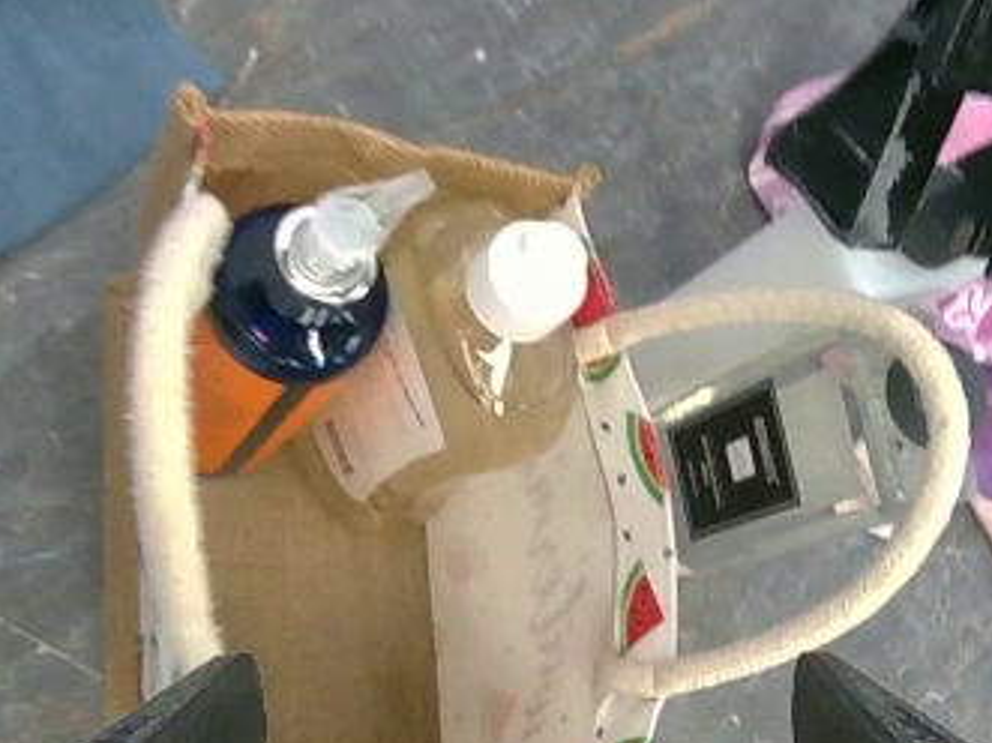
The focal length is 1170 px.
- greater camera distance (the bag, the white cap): the bag
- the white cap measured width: 3.4 centimeters
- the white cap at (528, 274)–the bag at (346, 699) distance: 20.7 centimeters
